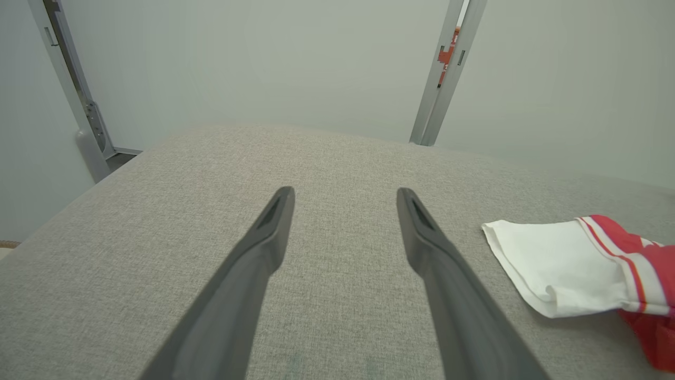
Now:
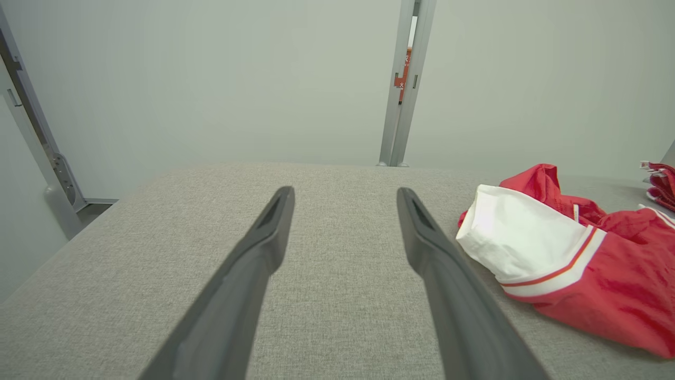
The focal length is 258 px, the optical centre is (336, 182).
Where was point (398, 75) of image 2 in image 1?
[444, 49]
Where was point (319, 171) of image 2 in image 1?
[352, 141]
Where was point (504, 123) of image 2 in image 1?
[552, 114]
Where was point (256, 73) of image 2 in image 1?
[292, 33]
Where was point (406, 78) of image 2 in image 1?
[451, 57]
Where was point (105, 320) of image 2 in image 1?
[130, 265]
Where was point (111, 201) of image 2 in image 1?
[136, 152]
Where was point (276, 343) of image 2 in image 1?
[303, 311]
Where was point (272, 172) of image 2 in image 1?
[303, 137]
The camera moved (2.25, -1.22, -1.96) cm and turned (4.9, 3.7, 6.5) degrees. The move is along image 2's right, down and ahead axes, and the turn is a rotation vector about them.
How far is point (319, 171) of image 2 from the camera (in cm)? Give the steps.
In image 1: (352, 141)
Lens distortion: small
With the camera's turn undone = (352, 141) rotated by (-4.9, -3.7, -6.5) degrees = (332, 163)
Parallax in x = 332 - 319 = 13 px
Pixels from centre = 332 - 336 = -4 px
Depth = (focal length * move right - pixels from centre * move ahead) / parallax = (258 * 2.25 - (-4) * (-1.96)) / 13 = (580.5 - 7.84) / 13 = 572.66 / 13 = 44.1 cm
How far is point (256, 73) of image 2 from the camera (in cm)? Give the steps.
In image 1: (292, 33)
Lens distortion: small
With the camera's turn undone = (292, 33) rotated by (-4.9, -3.7, -6.5) degrees = (262, 66)
Parallax in y = 66 - 73 = -7 px, too small to triangulate
Depth: about 66.1 cm
